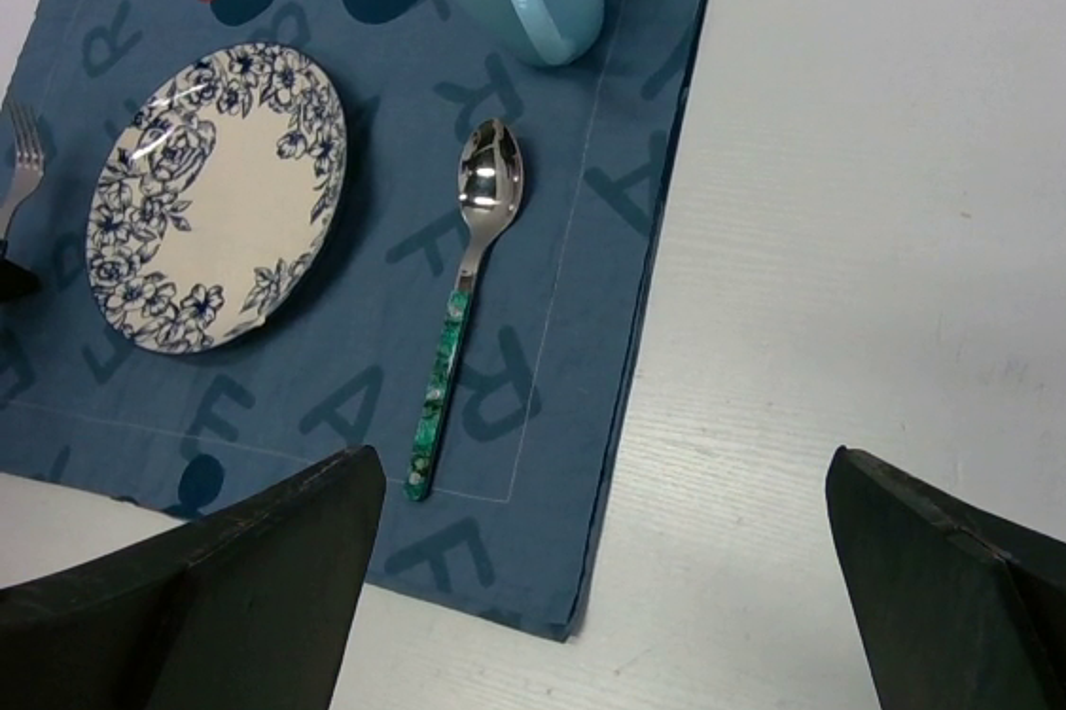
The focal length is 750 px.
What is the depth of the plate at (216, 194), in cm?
48.1
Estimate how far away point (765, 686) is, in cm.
32.3
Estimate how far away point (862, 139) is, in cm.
36.7
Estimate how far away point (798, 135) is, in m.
0.379
